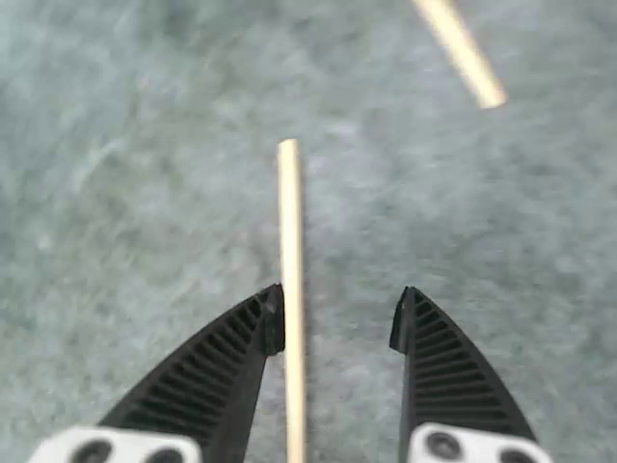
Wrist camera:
The spot at pixel (181, 435) is how far from the camera in centimetres? -> Approximately 7.8 cm.
What's the distance to the spot at pixel (396, 202) from the camera position in centimetres? -> Approximately 14.5 cm.
What is the distance between the camera and the spot at pixel (327, 285) in centimetres? -> Approximately 14.9 cm.
distance from camera to the spot at pixel (529, 419) in centimetres? -> Approximately 15.3 cm.
Please tell me the depth of the spot at pixel (228, 99) as seen from the camera. [centimetres] -> Approximately 14.0 cm.
At what distance from the camera does the spot at pixel (34, 384) appear in centimetres? -> Approximately 15.4 cm.
At what distance from the camera does the spot at pixel (223, 28) appear in centimetres? -> Approximately 13.7 cm.
